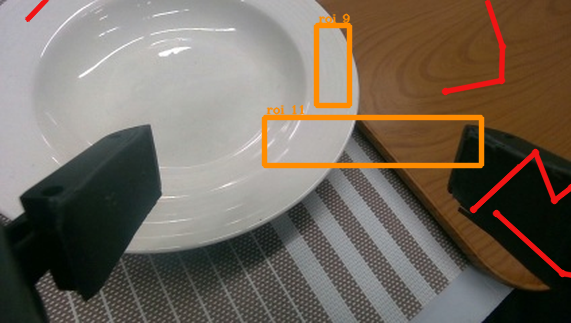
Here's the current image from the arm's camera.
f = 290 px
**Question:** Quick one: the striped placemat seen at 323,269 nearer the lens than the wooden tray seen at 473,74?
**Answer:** yes

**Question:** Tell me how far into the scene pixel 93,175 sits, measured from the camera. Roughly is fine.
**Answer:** The distance between the lens and pixel 93,175 is 60 mm.

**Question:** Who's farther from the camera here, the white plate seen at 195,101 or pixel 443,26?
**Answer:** Between the white plate seen at 195,101 and pixel 443,26, the one lying at greater depth is pixel 443,26.

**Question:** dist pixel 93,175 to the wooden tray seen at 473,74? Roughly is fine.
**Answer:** The distance from pixel 93,175 to the wooden tray seen at 473,74 is 269 mm.

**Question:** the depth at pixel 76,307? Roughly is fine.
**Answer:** Looking through the camera, pixel 76,307 is about 136 mm away.

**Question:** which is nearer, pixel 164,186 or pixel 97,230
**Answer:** Depth-wise, of pixel 164,186 and pixel 97,230, the nearer is pixel 97,230.

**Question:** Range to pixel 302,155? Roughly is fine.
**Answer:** Pixel 302,155 appears at a camera distance of 154 mm.

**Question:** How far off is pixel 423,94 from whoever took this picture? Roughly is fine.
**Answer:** Seen from the camera, pixel 423,94 lies at a depth of 219 mm.

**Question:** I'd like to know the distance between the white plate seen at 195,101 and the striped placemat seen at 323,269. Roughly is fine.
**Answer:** A string stretched from the white plate seen at 195,101 to the striped placemat seen at 323,269 would measure 129 mm.

